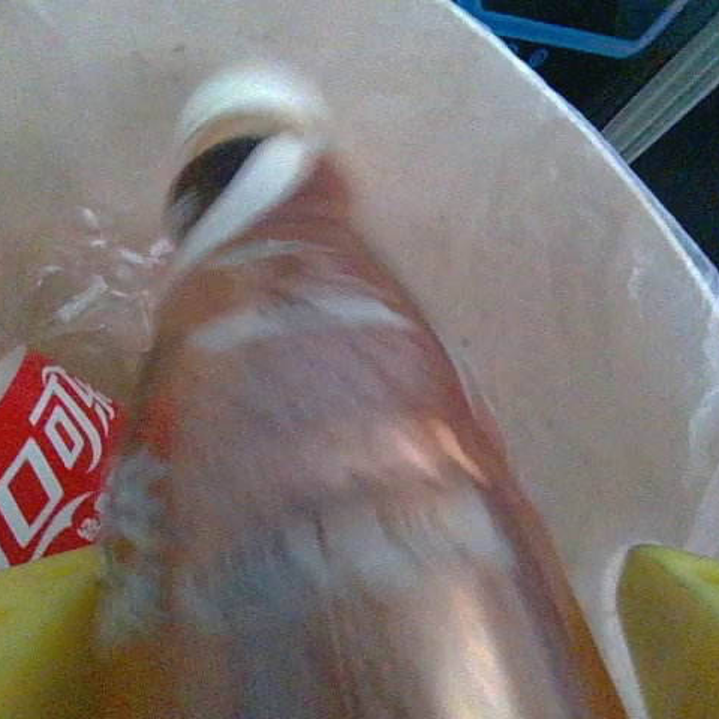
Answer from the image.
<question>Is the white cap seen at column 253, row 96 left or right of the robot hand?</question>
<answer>Left</answer>
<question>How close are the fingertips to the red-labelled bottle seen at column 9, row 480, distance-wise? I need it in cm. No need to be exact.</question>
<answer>Roughly 9 cm</answer>
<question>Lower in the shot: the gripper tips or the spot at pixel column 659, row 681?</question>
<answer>The spot at pixel column 659, row 681</answer>
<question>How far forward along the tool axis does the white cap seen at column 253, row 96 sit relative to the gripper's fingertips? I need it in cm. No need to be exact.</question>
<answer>Roughly 10 cm</answer>
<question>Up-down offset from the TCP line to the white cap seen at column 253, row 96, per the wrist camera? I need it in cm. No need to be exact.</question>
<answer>Up: 7 cm</answer>
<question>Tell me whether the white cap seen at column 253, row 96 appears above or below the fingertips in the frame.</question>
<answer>Above</answer>
